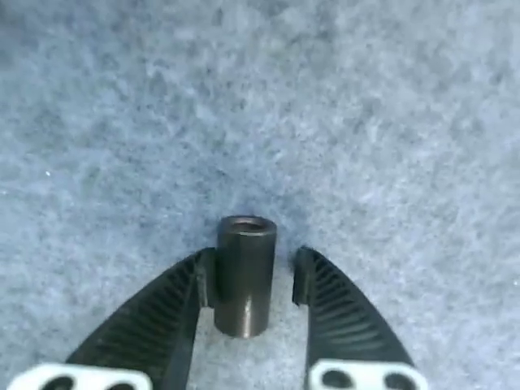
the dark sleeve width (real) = 0.7 inches.
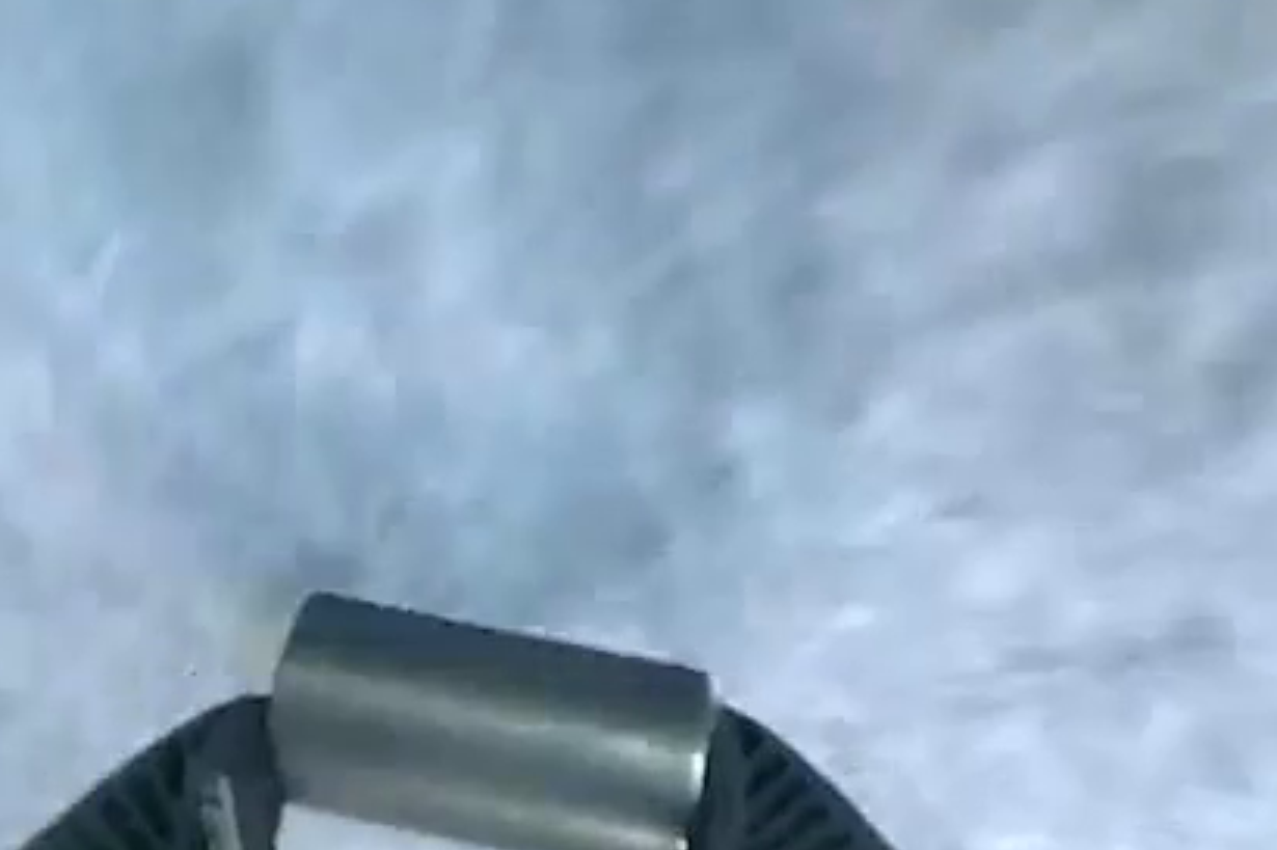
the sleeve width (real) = 0.7 inches.
